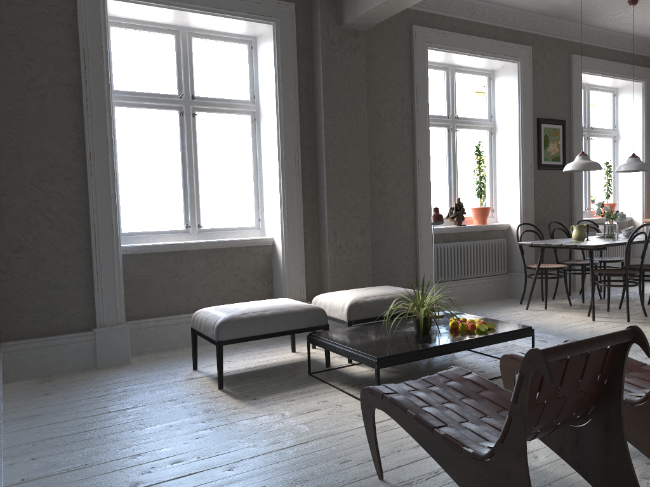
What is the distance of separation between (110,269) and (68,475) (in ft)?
6.67

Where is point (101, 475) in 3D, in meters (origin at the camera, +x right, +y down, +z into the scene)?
(-1.09, 1.02, 2.47)

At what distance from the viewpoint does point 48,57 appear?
4.01 m

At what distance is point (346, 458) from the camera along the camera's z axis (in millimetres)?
2563

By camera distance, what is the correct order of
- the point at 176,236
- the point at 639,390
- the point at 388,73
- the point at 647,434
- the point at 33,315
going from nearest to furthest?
1. the point at 647,434
2. the point at 639,390
3. the point at 33,315
4. the point at 176,236
5. the point at 388,73

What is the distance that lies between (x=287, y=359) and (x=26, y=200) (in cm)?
219

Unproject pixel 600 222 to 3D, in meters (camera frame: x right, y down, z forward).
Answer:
(3.48, -0.29, 7.77)

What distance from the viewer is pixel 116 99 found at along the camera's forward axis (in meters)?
4.60

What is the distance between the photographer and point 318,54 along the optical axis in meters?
4.98

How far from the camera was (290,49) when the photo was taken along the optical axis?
4970 mm

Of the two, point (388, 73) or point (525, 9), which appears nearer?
point (388, 73)

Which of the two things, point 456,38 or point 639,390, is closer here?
point 639,390

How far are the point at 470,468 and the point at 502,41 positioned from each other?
5554 millimetres

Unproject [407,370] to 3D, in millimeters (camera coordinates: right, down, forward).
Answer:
(403, 886, 3916)

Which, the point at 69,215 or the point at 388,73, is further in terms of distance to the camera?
the point at 388,73

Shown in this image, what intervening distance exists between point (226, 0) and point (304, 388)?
321 centimetres

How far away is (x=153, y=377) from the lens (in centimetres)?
395

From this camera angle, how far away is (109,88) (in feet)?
13.8

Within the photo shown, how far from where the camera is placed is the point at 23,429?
9.98ft

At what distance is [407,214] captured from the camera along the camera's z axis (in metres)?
5.75

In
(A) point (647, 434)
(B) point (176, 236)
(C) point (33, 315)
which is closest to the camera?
(A) point (647, 434)

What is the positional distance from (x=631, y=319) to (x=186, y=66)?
470 centimetres

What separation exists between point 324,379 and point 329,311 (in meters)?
0.69
